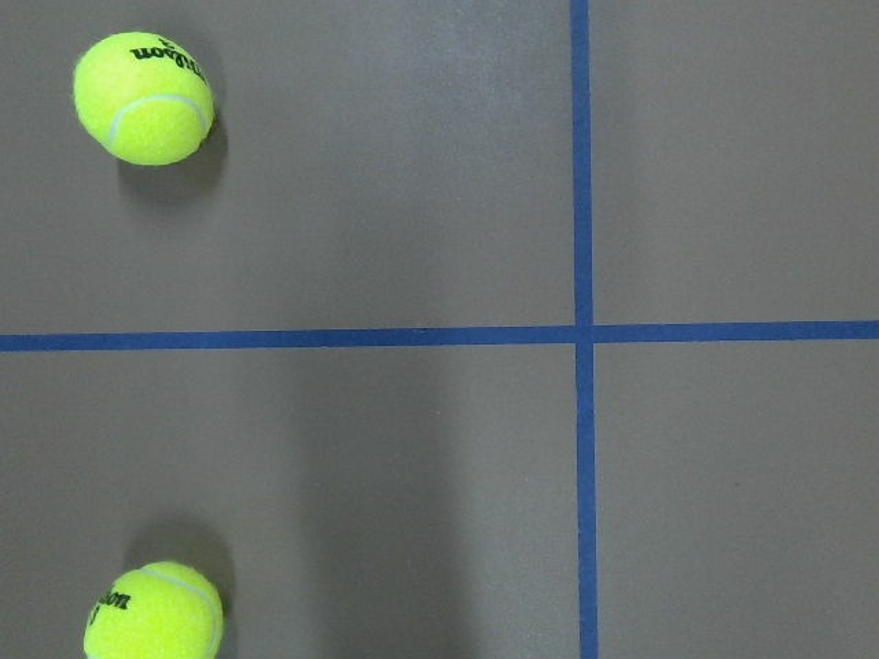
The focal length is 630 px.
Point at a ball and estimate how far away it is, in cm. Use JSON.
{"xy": [142, 92], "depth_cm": 32.1}
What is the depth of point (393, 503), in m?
0.368
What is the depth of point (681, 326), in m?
0.357
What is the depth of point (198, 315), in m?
0.378
